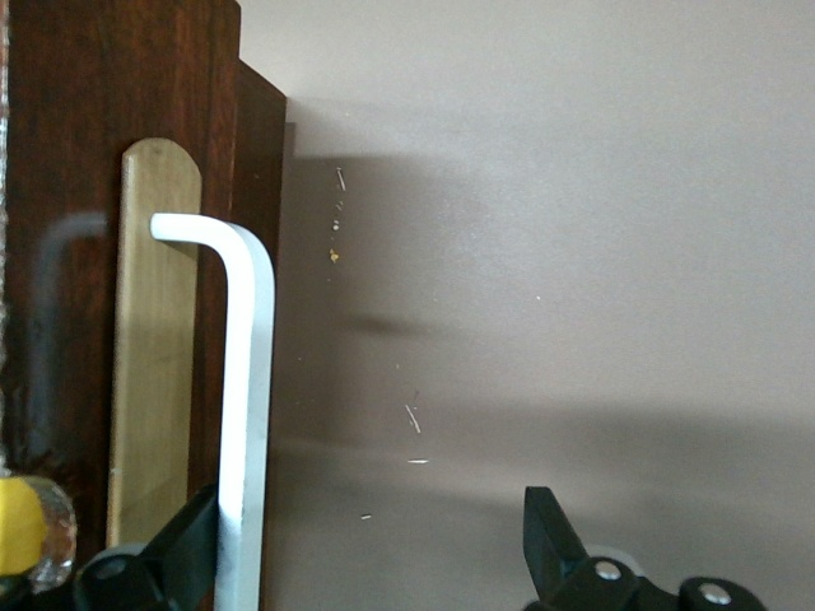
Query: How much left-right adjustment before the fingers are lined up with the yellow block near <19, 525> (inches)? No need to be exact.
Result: left 3 inches
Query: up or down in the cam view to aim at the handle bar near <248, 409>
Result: up
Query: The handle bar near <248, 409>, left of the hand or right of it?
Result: left
